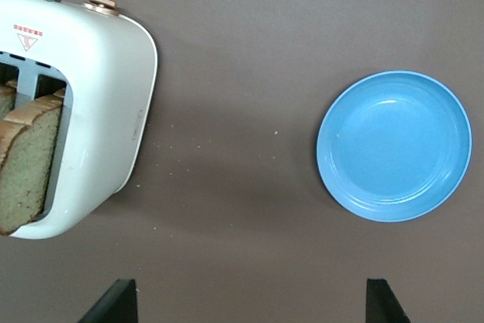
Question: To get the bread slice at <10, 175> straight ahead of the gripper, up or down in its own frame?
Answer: Up.

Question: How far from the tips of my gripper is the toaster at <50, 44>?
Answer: Around 0.283 metres.

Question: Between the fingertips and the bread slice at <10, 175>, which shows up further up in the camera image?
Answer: The bread slice at <10, 175>.

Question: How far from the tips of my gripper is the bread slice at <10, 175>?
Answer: Around 0.237 metres.

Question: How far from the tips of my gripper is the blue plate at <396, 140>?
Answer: Around 0.393 metres.

